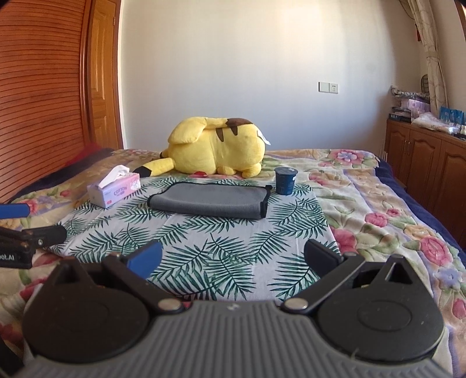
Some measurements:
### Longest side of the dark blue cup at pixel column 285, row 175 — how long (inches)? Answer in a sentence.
The actual length of the dark blue cup at pixel column 285, row 175 is close to 3.1 in.

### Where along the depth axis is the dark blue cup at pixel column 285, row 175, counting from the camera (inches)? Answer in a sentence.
The distance between the camera and the dark blue cup at pixel column 285, row 175 comes out to 22.6 in.

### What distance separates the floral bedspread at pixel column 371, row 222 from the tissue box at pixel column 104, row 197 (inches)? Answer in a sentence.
The floral bedspread at pixel column 371, row 222 and the tissue box at pixel column 104, row 197 sit about 28.0 in from each other.

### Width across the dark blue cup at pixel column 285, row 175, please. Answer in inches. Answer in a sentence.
The width across the dark blue cup at pixel column 285, row 175 works out to 2.1 in.

